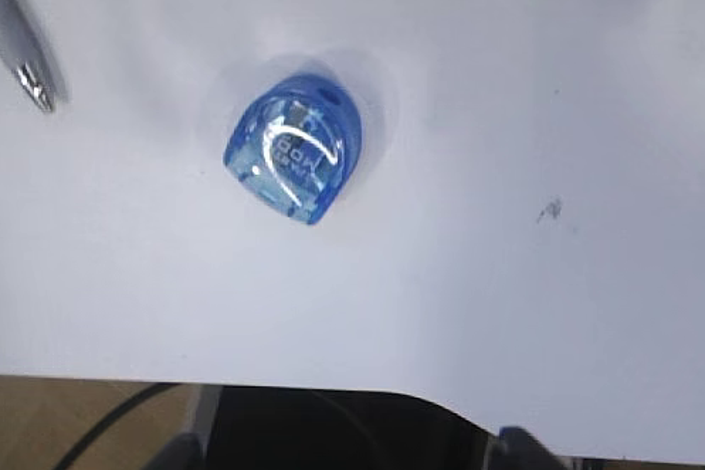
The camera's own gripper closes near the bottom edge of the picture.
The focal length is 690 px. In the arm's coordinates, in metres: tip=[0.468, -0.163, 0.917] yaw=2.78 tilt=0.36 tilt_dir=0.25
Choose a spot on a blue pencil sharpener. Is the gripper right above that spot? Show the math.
Blue pencil sharpener: at (294, 146)
Spot straight below the gripper: (450, 165)
Offset right in the picture ≈ -0.044 m
Offset up in the picture ≈ 0.008 m
Picture right, in the arm's axes = (cos(yaw), sin(yaw)) = (cos(2.78), sin(2.78)) = (-0.935, 0.354)
Picture up, in the arm's axes = (-sin(yaw), cos(yaw)) = (-0.354, -0.935)
Move = offset right · picture right + offset up · picture up = -0.044 · (-0.935, 0.354) + 0.008 · (-0.354, -0.935) = (0.038, -0.023) m
New position = tip + move = (0.468, -0.163) + (0.038, -0.023) = (0.506, -0.186) m
Length of the move = √(0.038² + (-0.023)²) = 0.044 m
Lined up (within 0.02 m)? 0.044 ≥ 0.02, so no
